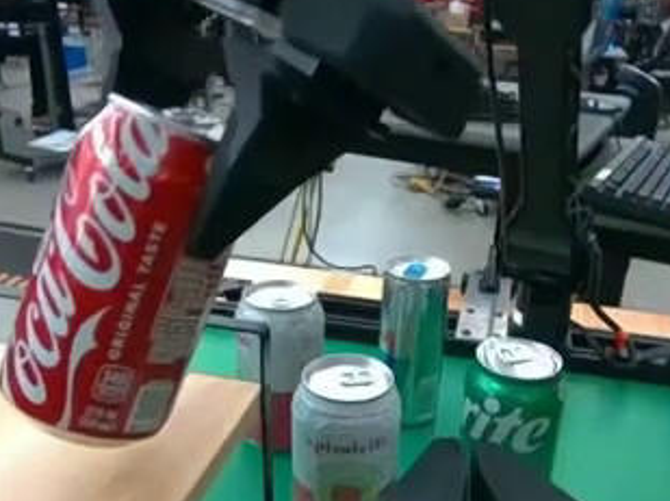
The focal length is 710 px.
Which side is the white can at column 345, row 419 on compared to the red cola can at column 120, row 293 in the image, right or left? right
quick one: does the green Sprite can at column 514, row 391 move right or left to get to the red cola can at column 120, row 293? left
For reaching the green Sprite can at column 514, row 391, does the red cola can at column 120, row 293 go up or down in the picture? down
